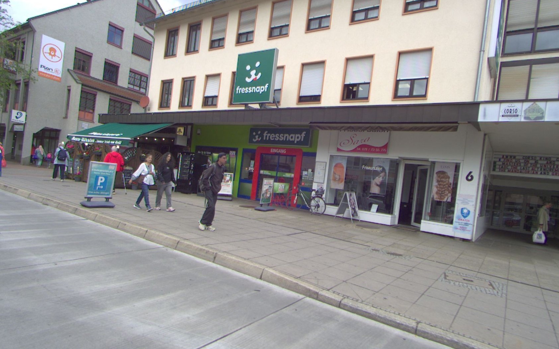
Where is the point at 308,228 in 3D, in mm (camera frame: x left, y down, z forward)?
(-827, 1469, 9182)

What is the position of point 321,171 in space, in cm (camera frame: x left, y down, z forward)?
(-166, -11, 1297)

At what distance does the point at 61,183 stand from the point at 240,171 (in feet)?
24.6

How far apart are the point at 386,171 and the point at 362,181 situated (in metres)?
4.11

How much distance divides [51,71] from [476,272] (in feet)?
102

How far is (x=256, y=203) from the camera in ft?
47.3

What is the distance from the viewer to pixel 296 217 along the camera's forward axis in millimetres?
11168

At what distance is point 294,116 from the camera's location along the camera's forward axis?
11728 millimetres

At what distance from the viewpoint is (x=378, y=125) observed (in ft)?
34.0

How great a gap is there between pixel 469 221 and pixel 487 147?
7.82 ft

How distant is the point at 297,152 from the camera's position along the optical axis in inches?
556

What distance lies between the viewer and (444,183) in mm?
10366

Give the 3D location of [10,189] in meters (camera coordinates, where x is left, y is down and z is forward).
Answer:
(8.78, 0.50, 11.11)

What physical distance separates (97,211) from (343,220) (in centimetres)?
750

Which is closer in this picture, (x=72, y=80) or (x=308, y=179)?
(x=308, y=179)

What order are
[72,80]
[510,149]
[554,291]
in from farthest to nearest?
[72,80] → [510,149] → [554,291]

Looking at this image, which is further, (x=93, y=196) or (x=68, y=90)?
(x=68, y=90)

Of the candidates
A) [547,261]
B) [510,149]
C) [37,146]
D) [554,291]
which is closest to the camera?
[554,291]

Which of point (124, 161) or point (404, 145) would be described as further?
point (124, 161)

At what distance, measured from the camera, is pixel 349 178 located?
13.0 m

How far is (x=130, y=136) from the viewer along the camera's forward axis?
580 inches

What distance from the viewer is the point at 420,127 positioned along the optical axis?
31.3 feet

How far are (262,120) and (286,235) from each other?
589 centimetres
